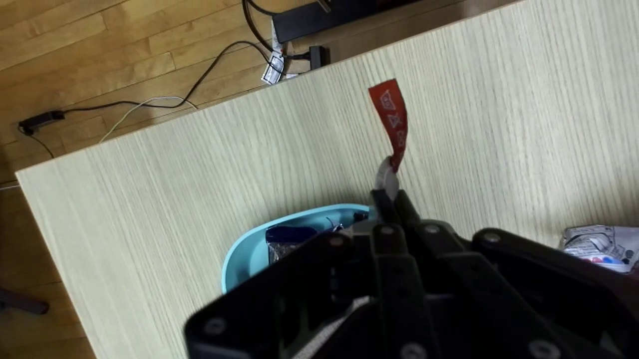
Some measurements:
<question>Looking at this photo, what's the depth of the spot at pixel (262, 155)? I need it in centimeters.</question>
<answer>33.9</answer>
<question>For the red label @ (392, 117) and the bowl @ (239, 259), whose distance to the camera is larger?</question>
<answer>bowl</answer>
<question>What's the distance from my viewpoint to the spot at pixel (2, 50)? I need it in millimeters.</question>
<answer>1225</answer>
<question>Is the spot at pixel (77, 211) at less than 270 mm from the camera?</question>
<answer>Nope</answer>
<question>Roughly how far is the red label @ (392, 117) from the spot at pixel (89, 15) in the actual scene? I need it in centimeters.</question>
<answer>131.2</answer>
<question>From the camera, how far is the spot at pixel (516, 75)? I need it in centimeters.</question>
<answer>28.6</answer>
